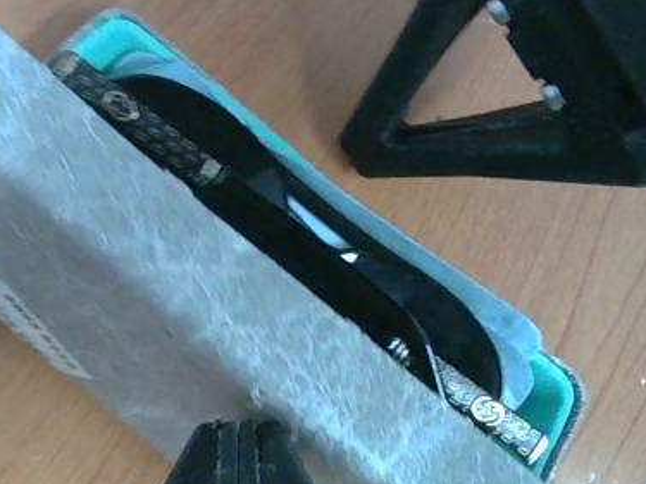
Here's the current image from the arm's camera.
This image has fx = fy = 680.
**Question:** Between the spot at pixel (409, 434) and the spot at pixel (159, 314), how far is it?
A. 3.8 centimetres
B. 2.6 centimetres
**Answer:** A

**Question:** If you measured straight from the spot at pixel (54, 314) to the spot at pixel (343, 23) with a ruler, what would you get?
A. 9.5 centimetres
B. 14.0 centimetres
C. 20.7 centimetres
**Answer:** B

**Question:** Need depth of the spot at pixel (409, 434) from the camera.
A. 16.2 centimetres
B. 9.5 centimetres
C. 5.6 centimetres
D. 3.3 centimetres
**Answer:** B

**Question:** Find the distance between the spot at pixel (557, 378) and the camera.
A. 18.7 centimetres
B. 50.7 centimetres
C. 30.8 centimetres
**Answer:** A

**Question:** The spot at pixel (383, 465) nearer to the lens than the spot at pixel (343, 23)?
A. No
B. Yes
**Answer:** B

